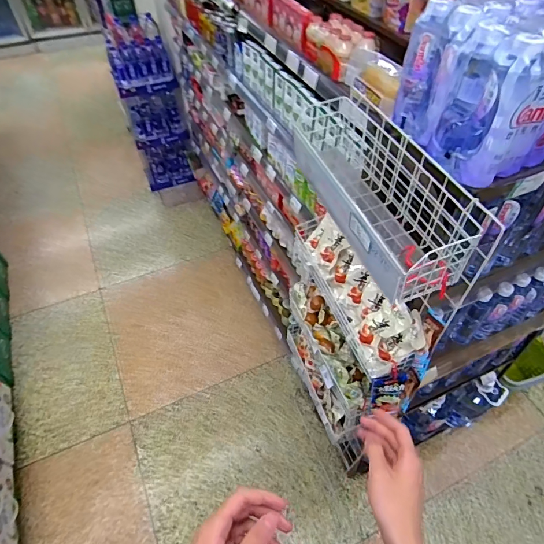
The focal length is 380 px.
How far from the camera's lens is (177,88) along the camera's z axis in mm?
2244

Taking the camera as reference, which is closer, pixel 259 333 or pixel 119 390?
pixel 119 390

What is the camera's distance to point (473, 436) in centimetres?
158.4

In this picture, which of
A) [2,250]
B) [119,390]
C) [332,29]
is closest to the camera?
[332,29]

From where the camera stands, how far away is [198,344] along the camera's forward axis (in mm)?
1883

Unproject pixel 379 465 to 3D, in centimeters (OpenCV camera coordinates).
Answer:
(12.8, 23.1, 44.2)

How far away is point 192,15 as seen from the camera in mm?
1576

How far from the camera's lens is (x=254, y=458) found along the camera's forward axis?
1.537 m

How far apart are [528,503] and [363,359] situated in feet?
4.178

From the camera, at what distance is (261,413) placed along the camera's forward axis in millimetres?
1669

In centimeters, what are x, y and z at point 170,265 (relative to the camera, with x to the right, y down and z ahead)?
(-58.8, -3.5, 222.8)

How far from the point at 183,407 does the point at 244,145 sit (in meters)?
1.144

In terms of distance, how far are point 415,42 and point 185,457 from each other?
1578mm

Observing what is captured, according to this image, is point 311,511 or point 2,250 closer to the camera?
point 311,511

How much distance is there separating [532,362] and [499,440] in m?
0.362

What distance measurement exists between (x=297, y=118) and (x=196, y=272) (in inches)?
51.56

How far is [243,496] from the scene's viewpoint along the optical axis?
0.384m

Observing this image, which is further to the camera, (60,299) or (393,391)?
(60,299)

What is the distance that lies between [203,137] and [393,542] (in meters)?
2.074

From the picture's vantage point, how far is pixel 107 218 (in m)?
2.485

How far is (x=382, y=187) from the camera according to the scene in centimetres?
67.0

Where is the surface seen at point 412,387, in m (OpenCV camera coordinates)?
(0.274, 0.225, 0.726)

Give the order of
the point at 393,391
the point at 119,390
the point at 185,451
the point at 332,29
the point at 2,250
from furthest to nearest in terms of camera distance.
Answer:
the point at 2,250 → the point at 119,390 → the point at 185,451 → the point at 332,29 → the point at 393,391
